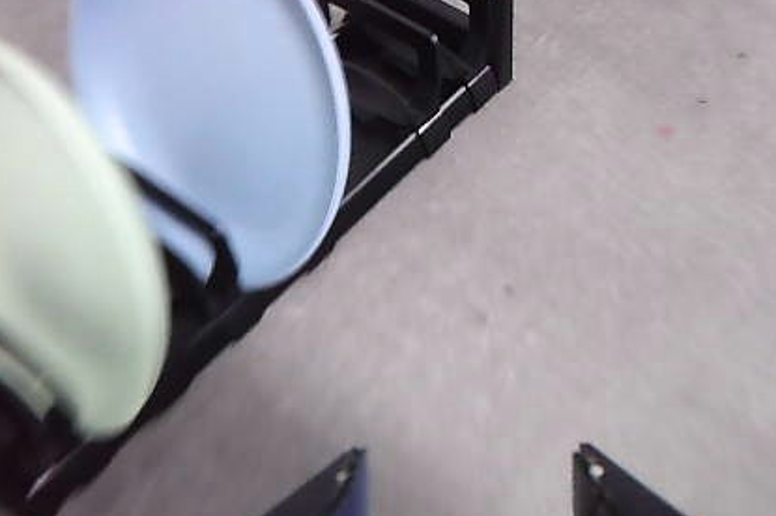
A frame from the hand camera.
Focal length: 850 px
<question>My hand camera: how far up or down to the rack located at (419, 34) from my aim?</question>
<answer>Up by 0.046 m</answer>
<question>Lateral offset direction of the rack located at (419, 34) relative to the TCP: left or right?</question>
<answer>Left</answer>
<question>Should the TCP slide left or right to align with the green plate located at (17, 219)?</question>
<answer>Left</answer>
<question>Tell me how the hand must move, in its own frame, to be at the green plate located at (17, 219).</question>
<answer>Left by 0.222 m, down by 0.036 m, forward by 0.292 m</answer>
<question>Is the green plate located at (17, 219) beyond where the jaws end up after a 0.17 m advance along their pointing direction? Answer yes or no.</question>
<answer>Yes</answer>
